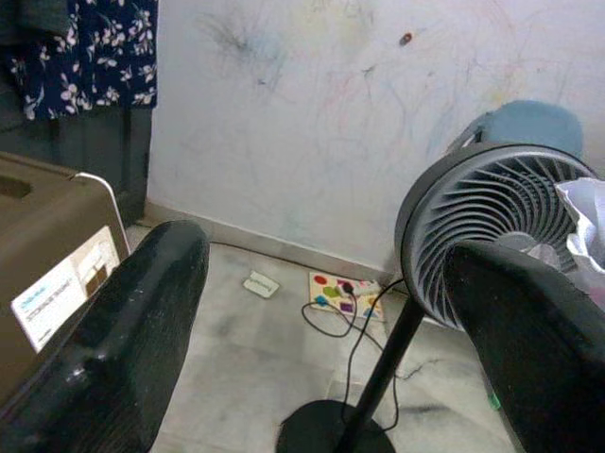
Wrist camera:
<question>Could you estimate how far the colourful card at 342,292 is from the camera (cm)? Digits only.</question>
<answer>131.8</answer>
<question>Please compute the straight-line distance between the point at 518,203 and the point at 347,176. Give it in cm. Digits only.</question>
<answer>82.2</answer>
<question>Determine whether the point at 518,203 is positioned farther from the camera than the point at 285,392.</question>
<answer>No</answer>
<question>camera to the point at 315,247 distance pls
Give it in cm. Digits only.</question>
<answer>136.8</answer>
